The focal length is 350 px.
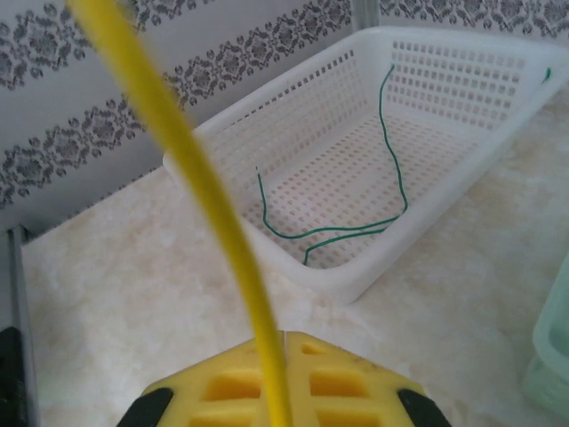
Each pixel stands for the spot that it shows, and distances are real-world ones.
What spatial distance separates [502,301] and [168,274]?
328mm

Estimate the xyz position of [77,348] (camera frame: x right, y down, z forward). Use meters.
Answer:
(-0.210, 0.133, 0.352)

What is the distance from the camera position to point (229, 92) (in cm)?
63.1

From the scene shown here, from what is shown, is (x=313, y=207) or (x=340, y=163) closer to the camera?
(x=313, y=207)

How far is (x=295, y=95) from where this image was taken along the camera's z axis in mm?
440

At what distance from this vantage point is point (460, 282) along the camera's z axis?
0.998 ft

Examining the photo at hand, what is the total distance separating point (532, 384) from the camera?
0.219 metres

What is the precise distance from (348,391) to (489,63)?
1.387ft

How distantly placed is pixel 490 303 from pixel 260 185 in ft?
0.900

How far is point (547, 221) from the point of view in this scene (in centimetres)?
32.5

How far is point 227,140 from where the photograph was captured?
0.406 meters

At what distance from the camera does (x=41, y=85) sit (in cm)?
46.9

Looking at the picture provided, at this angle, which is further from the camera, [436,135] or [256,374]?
[436,135]

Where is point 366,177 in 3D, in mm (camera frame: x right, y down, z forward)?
(97, -47, 416)

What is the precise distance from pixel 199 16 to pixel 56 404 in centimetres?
53.7

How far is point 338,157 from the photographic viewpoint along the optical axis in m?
0.454

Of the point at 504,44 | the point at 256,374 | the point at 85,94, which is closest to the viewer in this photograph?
the point at 256,374
